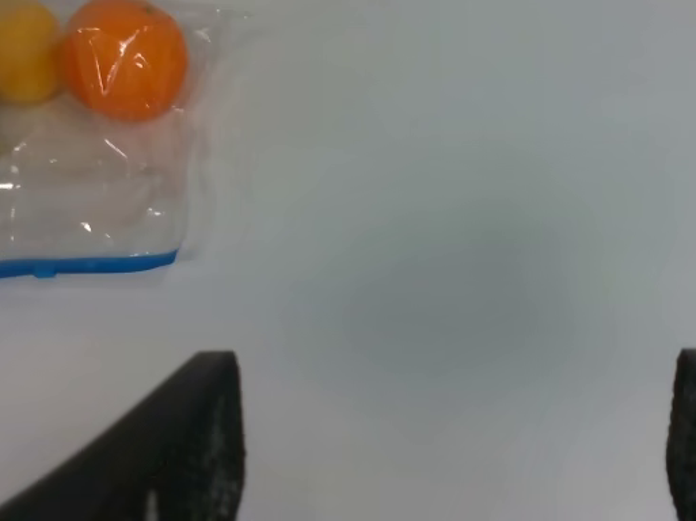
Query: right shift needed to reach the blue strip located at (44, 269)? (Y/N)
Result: N
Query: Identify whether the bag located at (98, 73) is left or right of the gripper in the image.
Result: Left
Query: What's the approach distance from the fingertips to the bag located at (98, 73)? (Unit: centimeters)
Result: Around 38.3 centimeters
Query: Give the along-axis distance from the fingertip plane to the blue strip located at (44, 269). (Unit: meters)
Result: Around 0.298 meters
